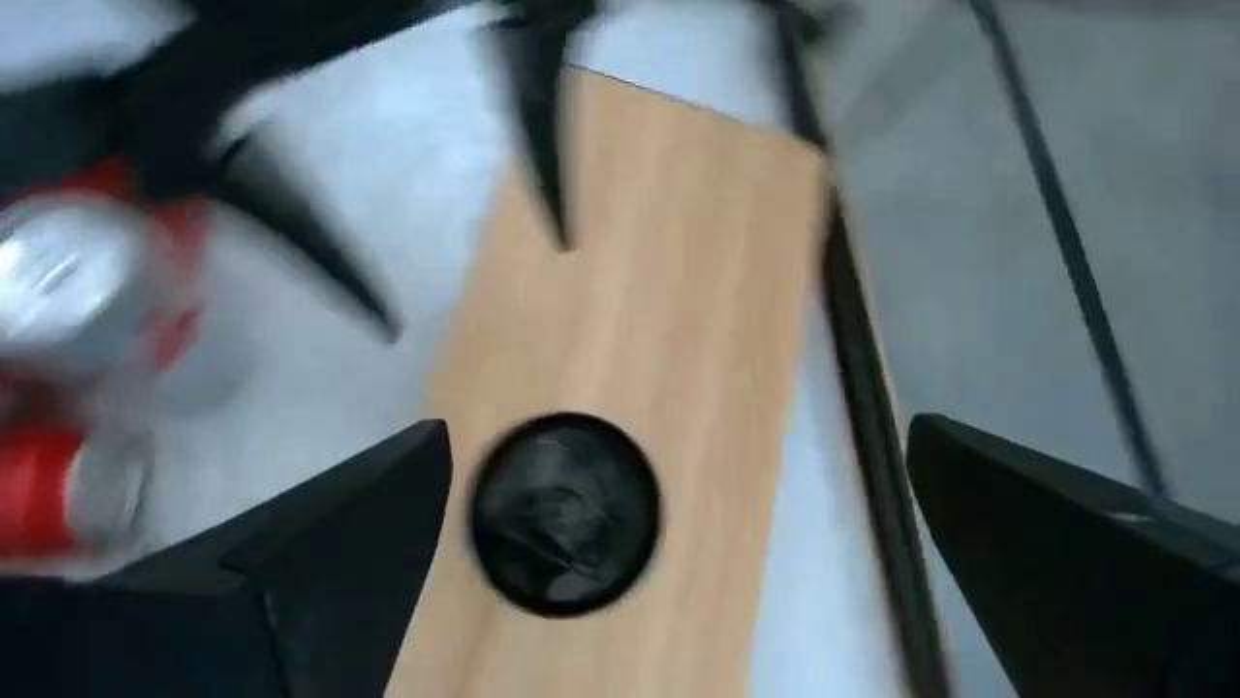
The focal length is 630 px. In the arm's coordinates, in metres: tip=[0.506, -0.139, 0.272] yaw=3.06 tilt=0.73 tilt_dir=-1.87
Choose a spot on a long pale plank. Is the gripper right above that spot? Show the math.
Long pale plank: at (634, 330)
Spot straight below the gripper: (553, 538)
Error right in the image ~ 0.041 m
Error up in the image ~ 0.113 m
Image right, in the arm's axes = (cos(yaw), sin(yaw)) = (cos(3.06), sin(3.06)) = (-0.997, 0.082)
Image up, in the arm's axes = (-sin(yaw), cos(yaw)) = (-0.082, -0.997)
Move = error right * image right + error up * image up = 0.041 * (-0.997, 0.082) + 0.113 * (-0.082, -0.997) = (-0.050, -0.109) m
Goal = tip + move = (0.506, -0.139) + (-0.050, -0.109) = (0.456, -0.248) m
Length of the move = sqrt((-0.050)**2 + (-0.109)**2) = 0.120 m
Lined up (within 0.02 m)? 0.120 >= 0.02, so no
